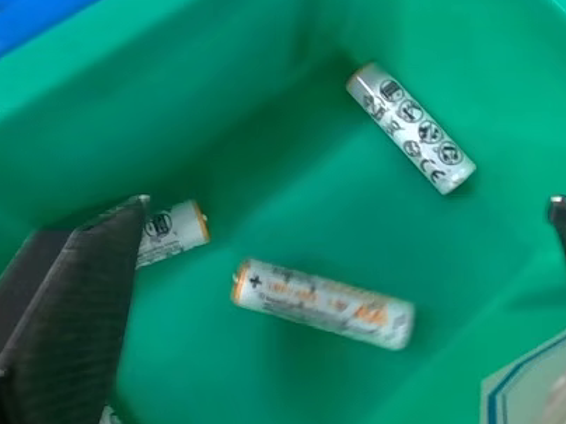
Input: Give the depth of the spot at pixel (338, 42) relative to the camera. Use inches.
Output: 7.7 inches.
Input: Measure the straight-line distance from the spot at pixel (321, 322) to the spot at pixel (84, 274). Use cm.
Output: 12.0 centimeters.
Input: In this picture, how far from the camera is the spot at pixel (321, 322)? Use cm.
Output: 18.2 centimeters.
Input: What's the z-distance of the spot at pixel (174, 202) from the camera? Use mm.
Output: 186 millimeters.
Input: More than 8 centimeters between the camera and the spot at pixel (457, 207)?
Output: Yep.
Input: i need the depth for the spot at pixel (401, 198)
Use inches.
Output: 7.7 inches.
